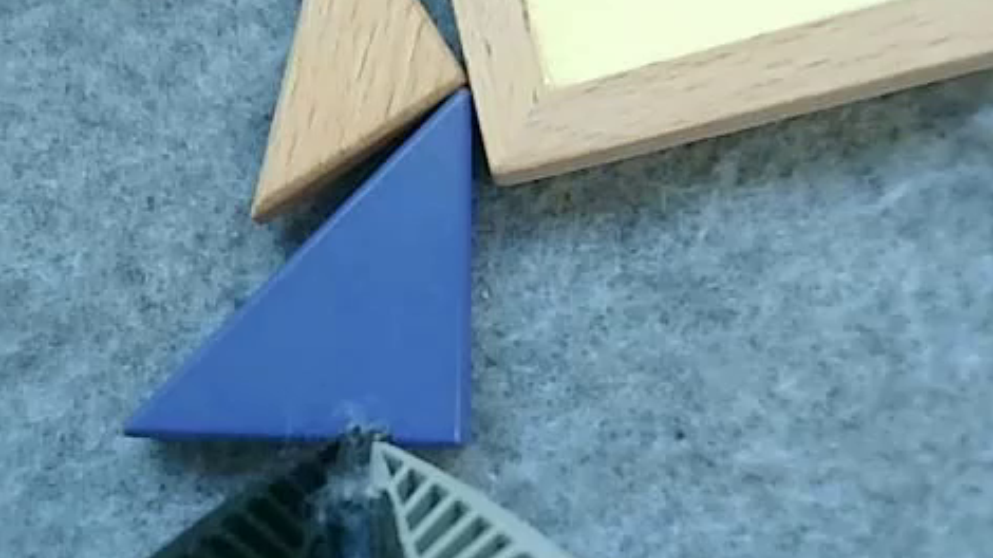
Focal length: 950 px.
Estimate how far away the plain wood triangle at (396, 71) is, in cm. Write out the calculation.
Physical span ≈ 2.3 cm
Edge pixels: (293, 46), (459, 86)
Apparent span = √((459 - 293)² + (86 - 46)²) = 171 px
Distance from the camera = focal length × physical span / apparent span = 950 × 2.3 / 171 = 12.8 cm
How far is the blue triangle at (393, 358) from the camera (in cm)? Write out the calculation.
Physical span ≈ 3.2 cm
Edge pixels: (292, 258), (468, 432)
Apparent span = √((468 - 292)² + (432 - 258)²) = 247 px
Distance from the camera = focal length × physical span / apparent span = 950 × 3.2 / 247 = 12.3 cm
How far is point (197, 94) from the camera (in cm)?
13.7
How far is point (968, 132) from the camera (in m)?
0.120
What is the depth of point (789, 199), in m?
0.124
